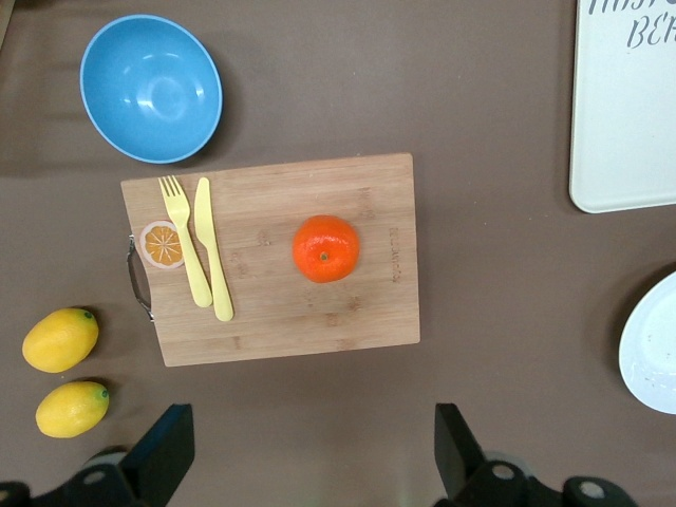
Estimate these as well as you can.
(1) Which direction, right or left, would a robot push the cutting board at 287,314 to get it to the plate at 649,335? Answer in JSON.
Solution: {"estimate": "right"}
(2) With the plate at 649,335 as reference, answer right or left: where is the orange at 324,242 in the image? Answer in JSON.
Solution: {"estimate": "left"}
(3) Given a maximum jaw aperture of 4 centimetres, is the orange at 324,242 narrow enough to be grasped between the jaws? Answer in JSON.
Solution: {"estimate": false}
